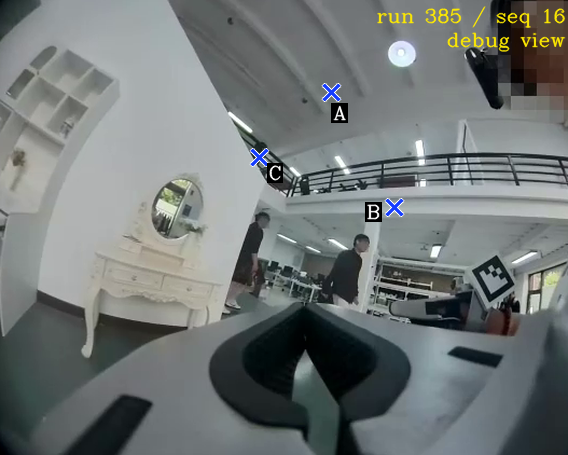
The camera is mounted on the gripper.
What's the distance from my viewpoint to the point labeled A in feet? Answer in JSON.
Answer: {"answer_ft": 14.0}
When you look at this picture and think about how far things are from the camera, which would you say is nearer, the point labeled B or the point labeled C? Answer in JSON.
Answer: {"answer": "point labeled B"}
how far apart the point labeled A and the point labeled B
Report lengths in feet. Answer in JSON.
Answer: {"answer_ft": 14.7}
